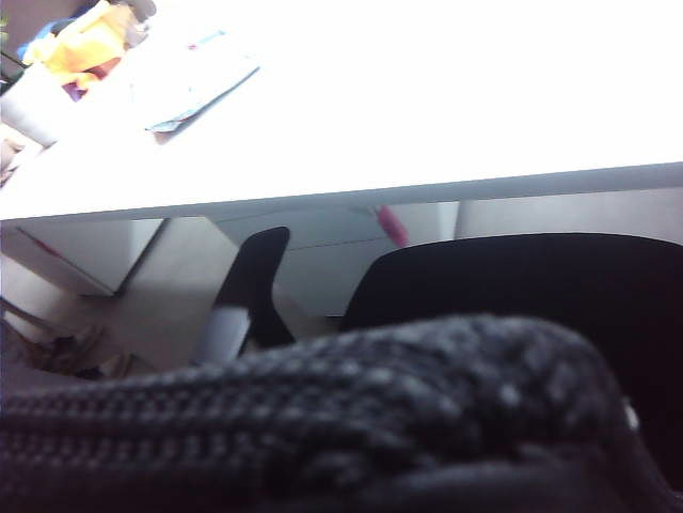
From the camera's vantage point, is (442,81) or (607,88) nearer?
(607,88)

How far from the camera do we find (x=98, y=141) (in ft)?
3.304

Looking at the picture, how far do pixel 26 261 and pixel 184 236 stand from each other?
0.789 m

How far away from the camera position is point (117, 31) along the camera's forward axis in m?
1.441

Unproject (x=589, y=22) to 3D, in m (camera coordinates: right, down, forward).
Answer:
(0.225, -0.216, 0.454)

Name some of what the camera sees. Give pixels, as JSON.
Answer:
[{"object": "seat", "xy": [535, 289]}]

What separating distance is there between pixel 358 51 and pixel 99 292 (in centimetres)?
227.5

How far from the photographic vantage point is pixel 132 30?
1452mm

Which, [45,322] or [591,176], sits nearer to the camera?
[591,176]

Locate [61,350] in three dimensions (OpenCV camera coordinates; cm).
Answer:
(-135.8, 45.0, 231.5)

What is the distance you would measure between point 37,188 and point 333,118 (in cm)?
76.3

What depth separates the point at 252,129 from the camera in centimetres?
66.8

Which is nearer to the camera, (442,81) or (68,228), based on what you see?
(442,81)

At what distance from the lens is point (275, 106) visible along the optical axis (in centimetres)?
67.6

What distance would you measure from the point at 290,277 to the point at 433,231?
0.405m

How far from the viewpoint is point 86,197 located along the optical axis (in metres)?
0.826

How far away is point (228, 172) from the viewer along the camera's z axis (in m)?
0.620

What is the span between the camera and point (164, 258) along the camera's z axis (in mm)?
2490
